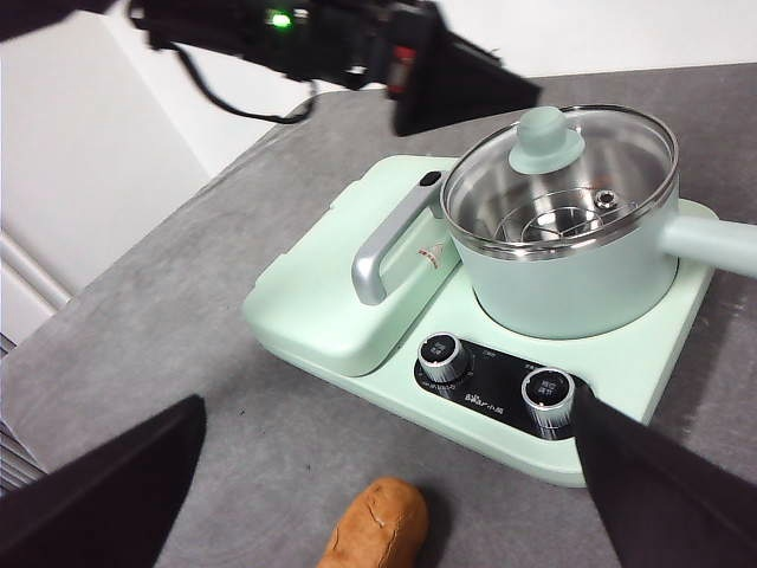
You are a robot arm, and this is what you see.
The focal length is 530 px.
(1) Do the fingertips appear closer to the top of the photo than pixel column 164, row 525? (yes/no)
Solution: Yes
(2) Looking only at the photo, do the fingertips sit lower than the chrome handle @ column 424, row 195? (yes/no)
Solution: Yes
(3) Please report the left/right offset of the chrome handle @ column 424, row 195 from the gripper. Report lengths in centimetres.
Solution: 3cm right
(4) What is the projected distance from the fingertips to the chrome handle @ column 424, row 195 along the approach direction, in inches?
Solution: Around 13in
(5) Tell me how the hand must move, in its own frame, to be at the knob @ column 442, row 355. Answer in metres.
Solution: 0.04m right, 0.12m down and 0.23m forward
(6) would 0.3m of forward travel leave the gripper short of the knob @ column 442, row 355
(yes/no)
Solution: No
